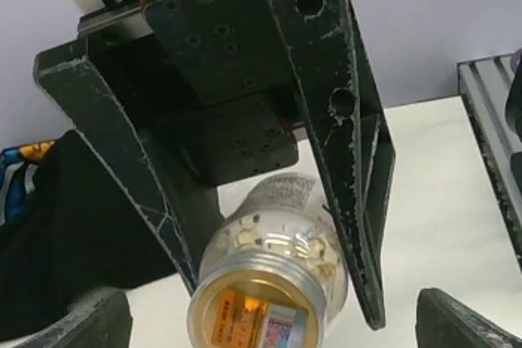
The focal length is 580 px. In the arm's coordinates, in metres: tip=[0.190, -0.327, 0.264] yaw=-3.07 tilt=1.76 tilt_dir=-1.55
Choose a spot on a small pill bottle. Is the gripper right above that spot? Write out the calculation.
Small pill bottle: at (268, 295)
Going straight down, the gripper lands at: (289, 346)
Gap right in the image ≈ -0.002 m
Gap up in the image ≈ 0.009 m
Image right, in the arm's axes = (cos(yaw), sin(yaw)) = (cos(-3.07), sin(-3.07)) = (-0.997, -0.072)
Image up, in the arm's axes = (-sin(yaw), cos(yaw)) = (0.072, -0.997)
Move = gap right × image right + gap up × image up = -0.002 × (-0.997, -0.072) + 0.009 × (0.072, -0.997) = (0.003, -0.009) m
Target = tip + move = (0.190, -0.327) + (0.003, -0.009) = (0.193, -0.336) m
Distance to move = √(0.003² + (-0.009)²) = 0.009 m
Lined up (within 0.02 m)? 0.009 < 0.02, so yes
